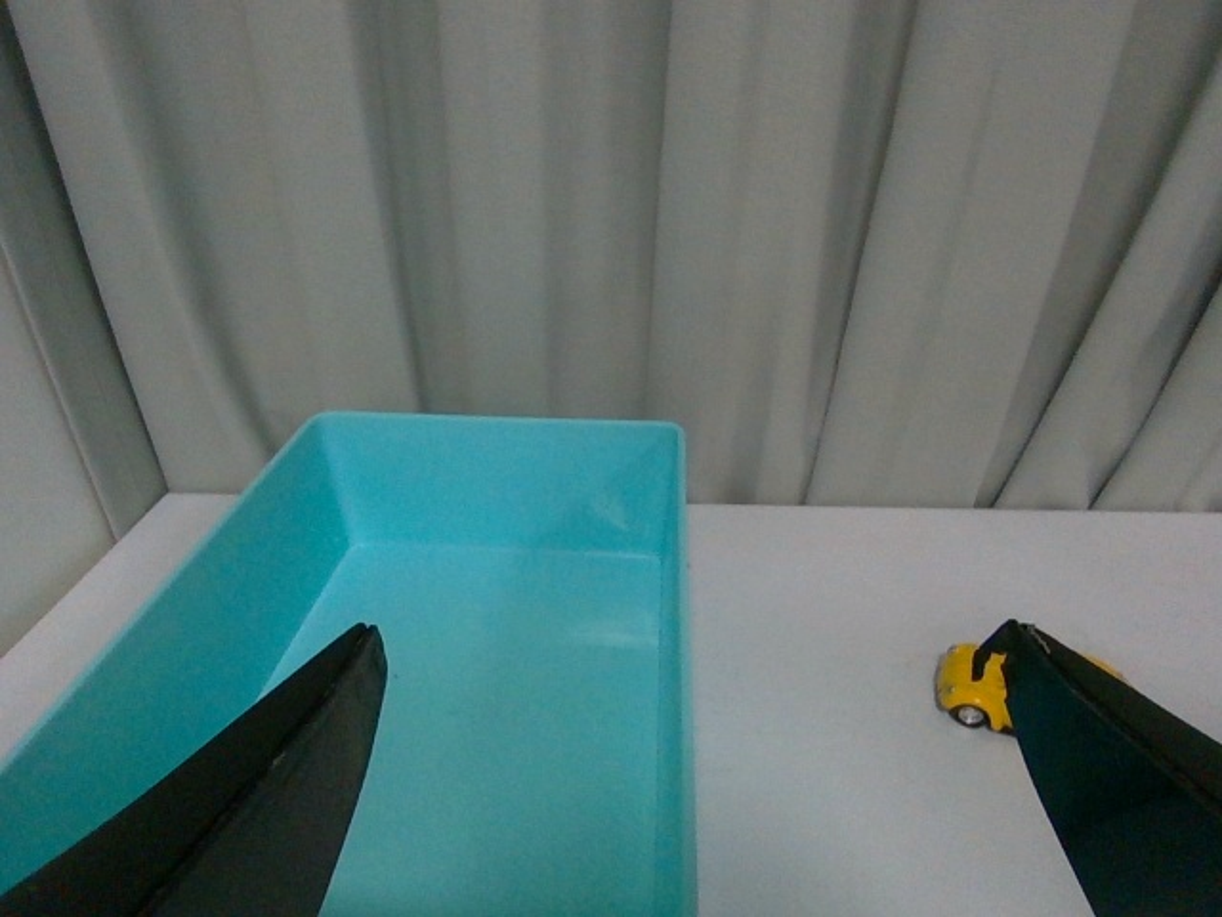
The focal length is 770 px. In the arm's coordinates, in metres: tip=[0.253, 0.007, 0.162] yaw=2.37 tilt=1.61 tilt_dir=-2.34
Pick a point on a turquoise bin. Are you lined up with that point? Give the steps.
Turquoise bin: at (510, 553)
Where the gripper would land if lowered vertically: below the image
Error right in the image ≈ -0.072 m
Error up in the image ≈ 0.361 m
Image right, in the arm's axes = (cos(yaw), sin(yaw)) = (cos(2.37), sin(2.37)) = (-0.717, 0.697)
Image up, in the arm's axes = (-sin(yaw), cos(yaw)) = (-0.697, -0.717)
Move = error right × image right + error up × image up = -0.072 × (-0.717, 0.697) + 0.361 × (-0.697, -0.717) = (-0.200, -0.309) m
Target = tip + move = (0.253, 0.007) + (-0.200, -0.309) = (0.053, -0.302) m
Length of the move = √((-0.200)² + (-0.309)²) = 0.368 m
Lined up (within 0.02 m)? 0.368 ≥ 0.02, so no
